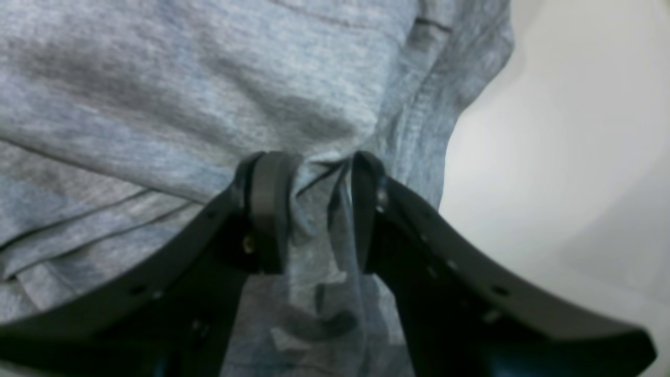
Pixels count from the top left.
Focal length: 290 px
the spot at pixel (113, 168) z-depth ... 109 mm
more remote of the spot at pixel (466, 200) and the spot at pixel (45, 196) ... the spot at pixel (466, 200)
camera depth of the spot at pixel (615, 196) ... 177 mm
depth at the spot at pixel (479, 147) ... 152 mm
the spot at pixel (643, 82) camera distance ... 174 mm
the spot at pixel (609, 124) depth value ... 171 mm
